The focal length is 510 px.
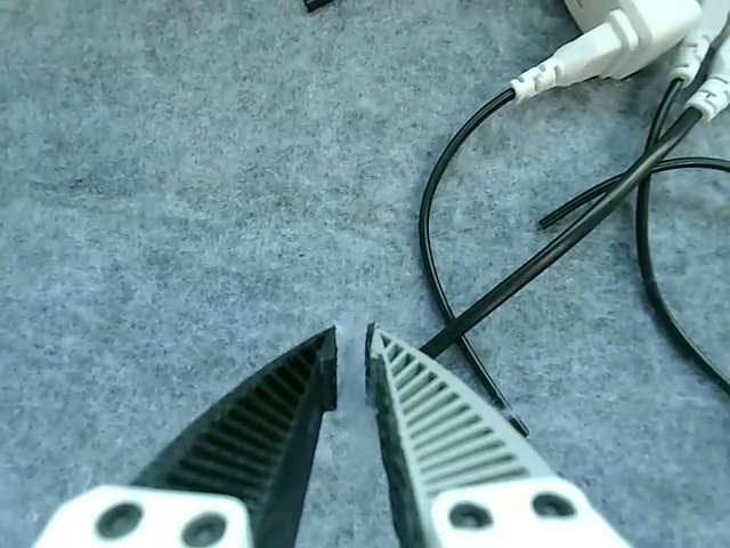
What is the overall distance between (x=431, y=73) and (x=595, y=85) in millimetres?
57

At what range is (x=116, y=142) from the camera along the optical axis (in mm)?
179

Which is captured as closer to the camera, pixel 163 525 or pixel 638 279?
pixel 163 525

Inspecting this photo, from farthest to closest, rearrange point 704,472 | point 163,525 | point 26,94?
1. point 26,94
2. point 704,472
3. point 163,525

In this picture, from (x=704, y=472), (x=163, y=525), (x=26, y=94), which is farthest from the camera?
(x=26, y=94)

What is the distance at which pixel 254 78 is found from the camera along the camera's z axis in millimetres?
184

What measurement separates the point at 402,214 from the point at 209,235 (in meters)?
0.065

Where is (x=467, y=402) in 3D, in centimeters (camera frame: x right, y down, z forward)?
(2.1, 2.7, 10.6)

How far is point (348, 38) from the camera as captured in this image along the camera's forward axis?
0.610 feet

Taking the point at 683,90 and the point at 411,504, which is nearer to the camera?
the point at 411,504

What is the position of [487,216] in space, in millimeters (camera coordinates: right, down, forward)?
(41, -19, 171)

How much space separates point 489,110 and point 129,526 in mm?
151

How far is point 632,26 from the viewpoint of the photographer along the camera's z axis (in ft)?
0.515

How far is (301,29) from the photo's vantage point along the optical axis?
0.614ft

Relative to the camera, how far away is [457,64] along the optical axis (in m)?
0.183

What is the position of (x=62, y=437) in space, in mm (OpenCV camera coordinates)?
(-93, 51, 159)

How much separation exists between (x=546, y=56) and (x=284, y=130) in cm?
9.6

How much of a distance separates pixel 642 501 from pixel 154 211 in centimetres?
17.7

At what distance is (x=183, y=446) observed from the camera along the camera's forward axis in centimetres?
8.8

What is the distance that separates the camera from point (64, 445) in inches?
6.24

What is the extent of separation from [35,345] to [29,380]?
11 millimetres

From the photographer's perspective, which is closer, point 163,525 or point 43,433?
point 163,525

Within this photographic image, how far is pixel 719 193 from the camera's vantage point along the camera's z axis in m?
0.170
